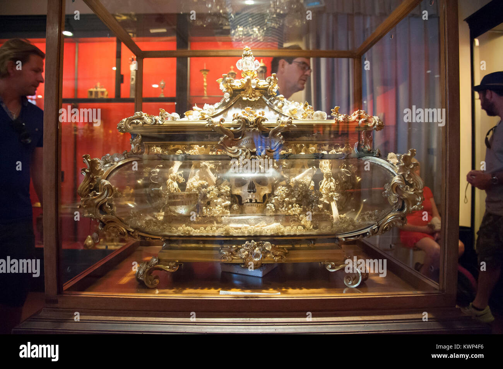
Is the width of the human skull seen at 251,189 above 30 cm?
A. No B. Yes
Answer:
A
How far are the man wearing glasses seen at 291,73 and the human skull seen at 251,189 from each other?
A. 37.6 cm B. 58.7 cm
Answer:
B
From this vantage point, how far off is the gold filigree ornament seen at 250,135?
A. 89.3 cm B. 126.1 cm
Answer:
B
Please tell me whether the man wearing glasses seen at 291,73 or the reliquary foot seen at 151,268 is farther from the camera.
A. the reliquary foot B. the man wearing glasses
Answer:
B
